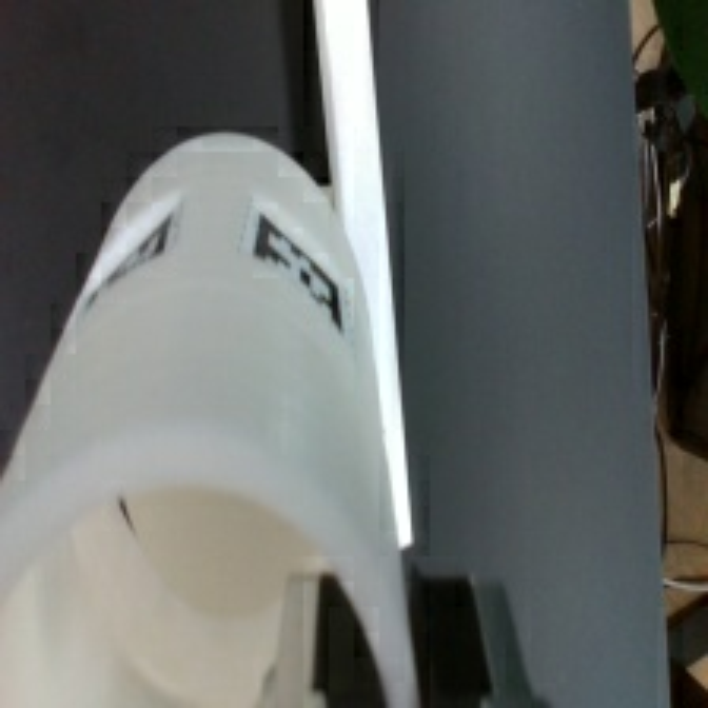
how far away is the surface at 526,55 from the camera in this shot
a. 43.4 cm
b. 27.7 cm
b. 27.7 cm
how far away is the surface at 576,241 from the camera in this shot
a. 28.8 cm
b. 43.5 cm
a. 28.8 cm
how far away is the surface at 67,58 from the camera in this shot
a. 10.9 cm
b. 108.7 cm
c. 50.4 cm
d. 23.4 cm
d. 23.4 cm
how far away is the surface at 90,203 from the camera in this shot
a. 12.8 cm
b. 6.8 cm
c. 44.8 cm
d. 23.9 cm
d. 23.9 cm
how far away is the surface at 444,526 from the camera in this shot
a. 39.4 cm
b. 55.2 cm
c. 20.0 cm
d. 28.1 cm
d. 28.1 cm
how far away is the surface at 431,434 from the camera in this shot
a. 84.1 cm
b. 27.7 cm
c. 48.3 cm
b. 27.7 cm
